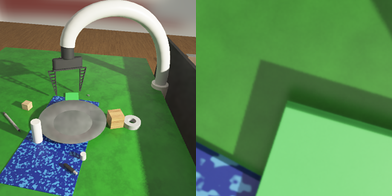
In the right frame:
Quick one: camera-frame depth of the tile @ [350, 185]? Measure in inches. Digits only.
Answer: 6.3
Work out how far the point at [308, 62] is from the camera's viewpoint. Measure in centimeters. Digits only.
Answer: 14.5
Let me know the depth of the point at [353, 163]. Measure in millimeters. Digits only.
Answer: 155
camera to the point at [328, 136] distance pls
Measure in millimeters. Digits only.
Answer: 151
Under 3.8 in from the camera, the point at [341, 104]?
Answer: no
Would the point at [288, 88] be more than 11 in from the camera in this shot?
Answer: no
